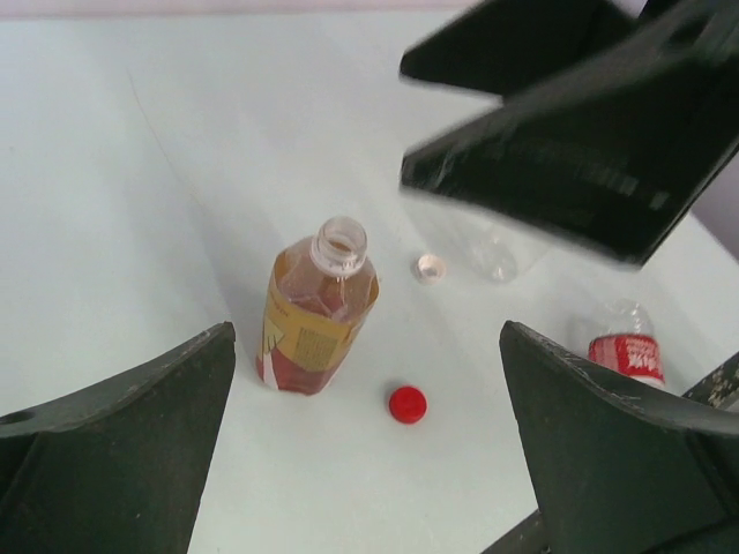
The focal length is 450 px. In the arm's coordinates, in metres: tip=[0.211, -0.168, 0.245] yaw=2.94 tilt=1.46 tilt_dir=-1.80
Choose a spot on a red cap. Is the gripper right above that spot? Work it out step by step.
Red cap: at (407, 401)
Going straight down, the gripper lands at: (291, 466)
Offset right in the picture ≈ 0.092 m
Offset up in the picture ≈ 0.055 m
Picture right, in the arm's axes = (cos(yaw), sin(yaw)) = (cos(2.94), sin(2.94)) = (-0.980, 0.200)
Picture up, in the arm's axes = (-sin(yaw), cos(yaw)) = (-0.200, -0.980)
Move = offset right × picture right + offset up × picture up = 0.092 × (-0.980, 0.200) + 0.055 × (-0.200, -0.980) = (-0.101, -0.035) m
Target = tip + move = (0.211, -0.168) + (-0.101, -0.035) = (0.110, -0.203) m
Distance to move = √((-0.101)² + (-0.035)²) = 0.107 m
Lined up (within 0.02 m)? 0.107 ≥ 0.02, so no
